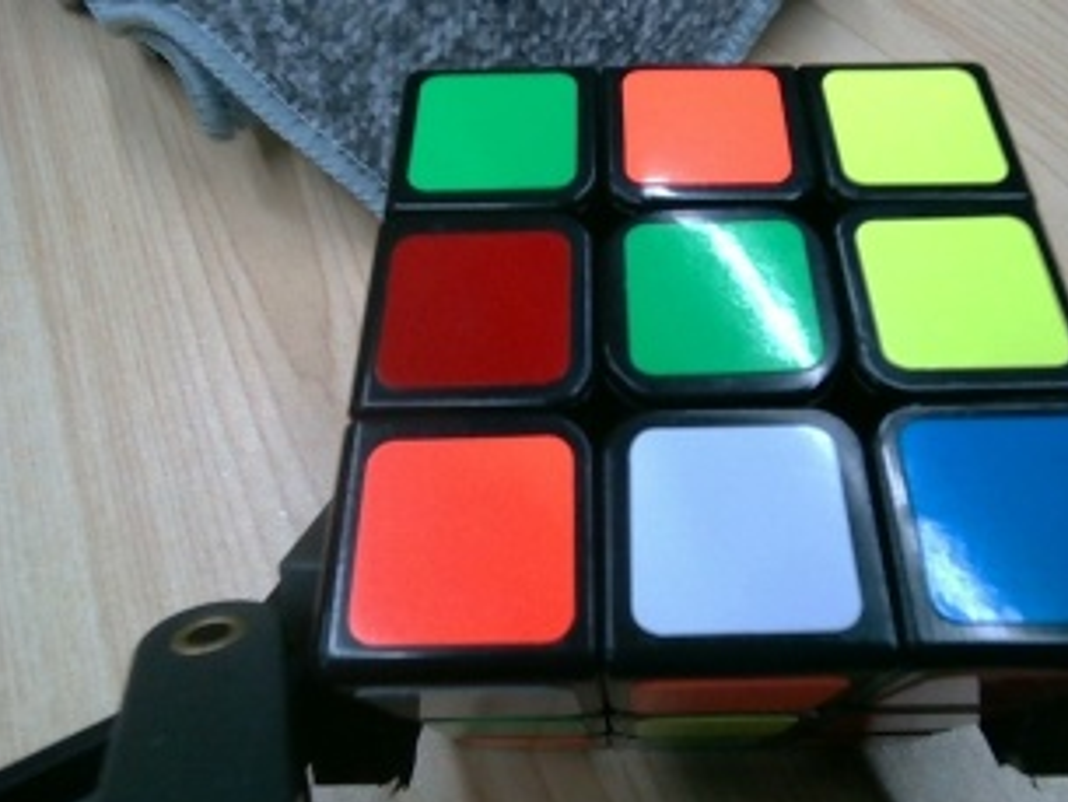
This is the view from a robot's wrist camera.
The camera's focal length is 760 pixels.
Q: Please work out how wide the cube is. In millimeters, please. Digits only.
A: 18
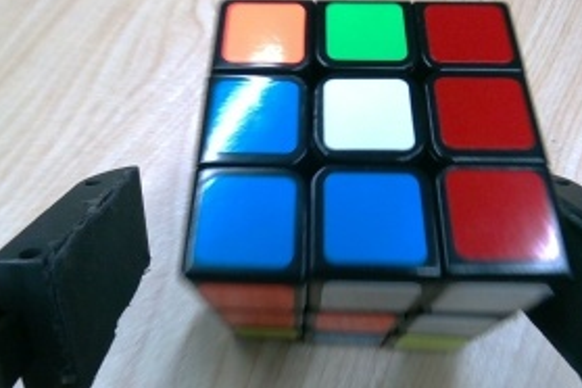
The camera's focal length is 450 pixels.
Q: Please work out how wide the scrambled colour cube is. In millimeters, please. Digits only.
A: 55
